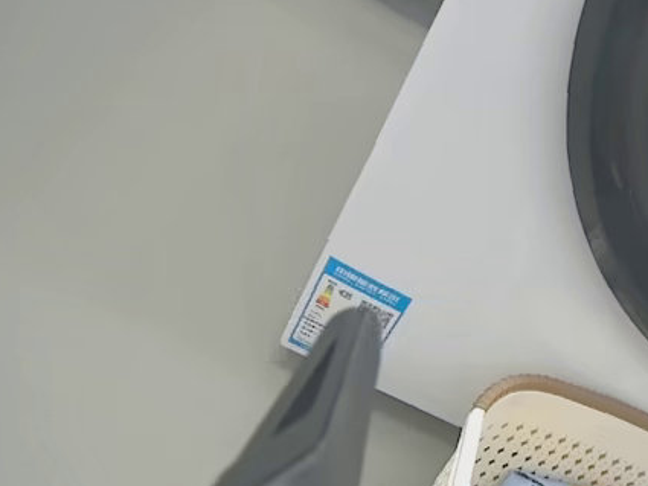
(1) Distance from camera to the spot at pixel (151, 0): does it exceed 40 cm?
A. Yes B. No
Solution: A
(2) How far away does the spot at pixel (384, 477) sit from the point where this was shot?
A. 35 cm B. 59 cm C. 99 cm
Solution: B
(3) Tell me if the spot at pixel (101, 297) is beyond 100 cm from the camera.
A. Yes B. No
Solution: B
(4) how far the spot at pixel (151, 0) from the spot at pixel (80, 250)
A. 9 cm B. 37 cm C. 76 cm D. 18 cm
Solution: B
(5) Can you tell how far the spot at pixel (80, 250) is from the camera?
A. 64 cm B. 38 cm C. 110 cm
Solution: A
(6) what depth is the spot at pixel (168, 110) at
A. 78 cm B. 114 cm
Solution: A
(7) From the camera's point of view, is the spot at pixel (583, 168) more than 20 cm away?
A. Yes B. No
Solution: A
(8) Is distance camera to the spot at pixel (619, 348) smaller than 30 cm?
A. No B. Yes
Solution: A
